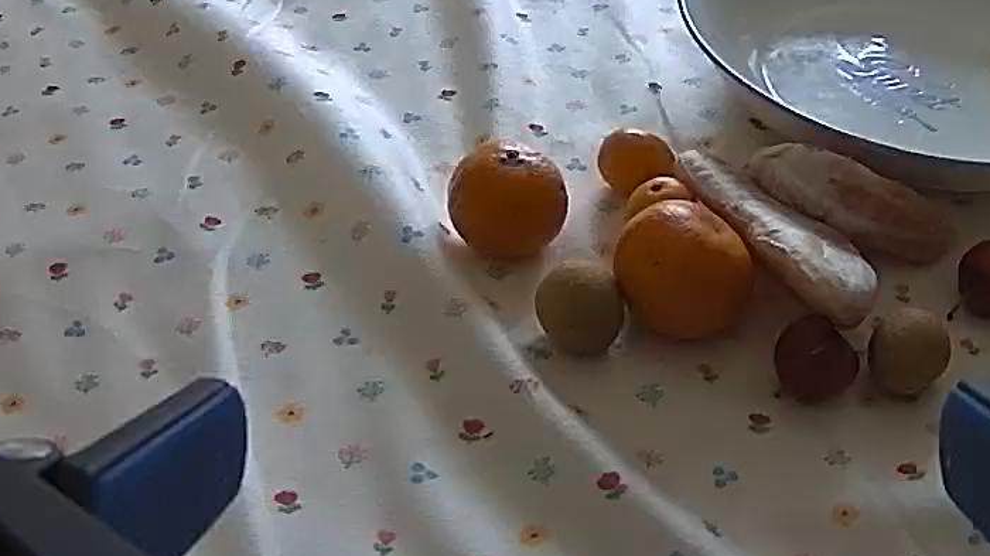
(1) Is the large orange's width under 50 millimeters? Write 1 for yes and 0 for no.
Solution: 1
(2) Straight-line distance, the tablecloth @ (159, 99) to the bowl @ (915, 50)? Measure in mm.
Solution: 337
